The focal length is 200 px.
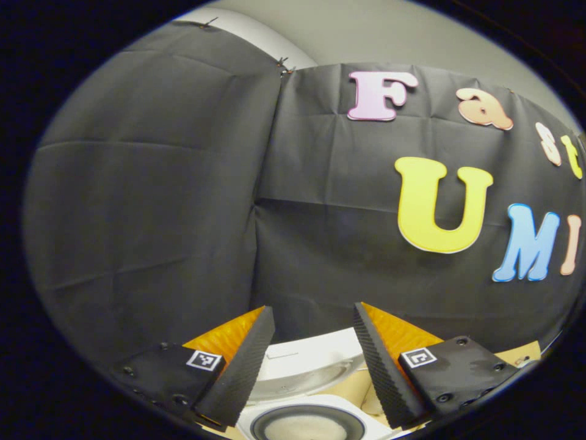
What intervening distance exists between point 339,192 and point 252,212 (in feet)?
1.190

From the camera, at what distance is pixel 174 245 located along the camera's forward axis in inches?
21.26

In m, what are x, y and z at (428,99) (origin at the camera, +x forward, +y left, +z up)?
(0.487, -0.524, 0.555)

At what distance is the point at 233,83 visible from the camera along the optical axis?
1.898ft

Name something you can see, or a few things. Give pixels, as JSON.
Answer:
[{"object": "white rice cooker", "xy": [314, 421]}]

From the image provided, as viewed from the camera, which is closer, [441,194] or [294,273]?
[441,194]

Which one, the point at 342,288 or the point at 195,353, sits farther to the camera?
the point at 342,288

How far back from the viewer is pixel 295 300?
74.8 cm

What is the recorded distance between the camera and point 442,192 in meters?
0.502

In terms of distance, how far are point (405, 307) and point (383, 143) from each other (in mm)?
678

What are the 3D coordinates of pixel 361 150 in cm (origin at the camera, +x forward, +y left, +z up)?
(63.1, -24.1, 28.9)

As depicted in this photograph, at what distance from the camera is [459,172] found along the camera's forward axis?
0.459 meters

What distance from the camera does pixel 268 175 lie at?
31.54 inches

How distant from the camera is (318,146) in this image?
70.6cm

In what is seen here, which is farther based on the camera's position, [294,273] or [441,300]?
[294,273]

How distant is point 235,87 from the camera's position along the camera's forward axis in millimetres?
591

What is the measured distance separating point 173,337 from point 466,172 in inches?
49.22

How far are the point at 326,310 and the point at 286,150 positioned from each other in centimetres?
75.6
